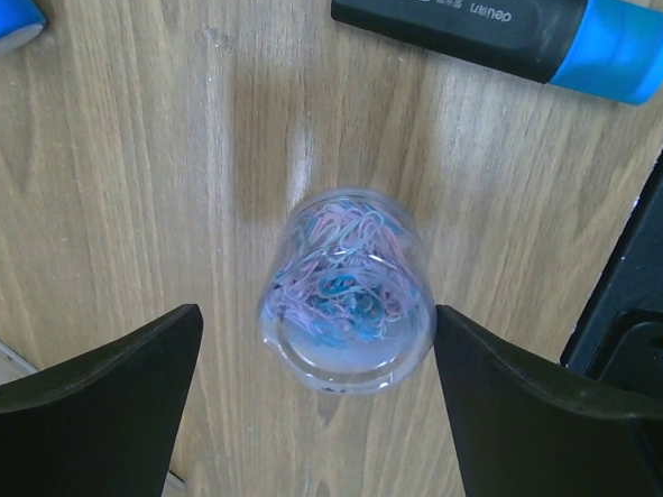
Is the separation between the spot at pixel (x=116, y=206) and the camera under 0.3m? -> Yep
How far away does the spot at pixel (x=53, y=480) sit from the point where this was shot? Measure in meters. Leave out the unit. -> 0.073
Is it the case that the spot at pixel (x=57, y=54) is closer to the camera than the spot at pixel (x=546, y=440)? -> Nope
